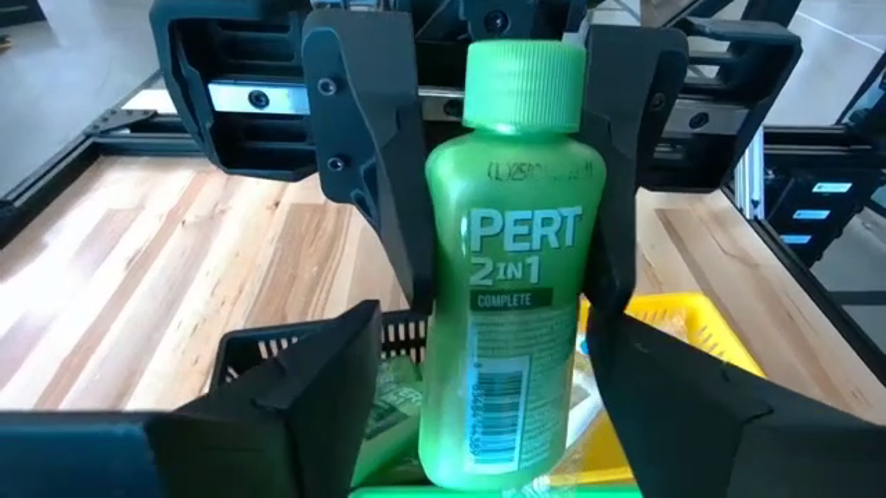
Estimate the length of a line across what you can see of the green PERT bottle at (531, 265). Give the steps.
True size ≈ 3.0 cm
Opposite edges: (436, 263), (584, 267)
Apparent size = √((584 − 436)² + (267 − 263)²) = 148 px
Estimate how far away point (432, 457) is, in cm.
10.1
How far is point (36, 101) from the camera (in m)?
2.561
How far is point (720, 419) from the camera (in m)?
0.061
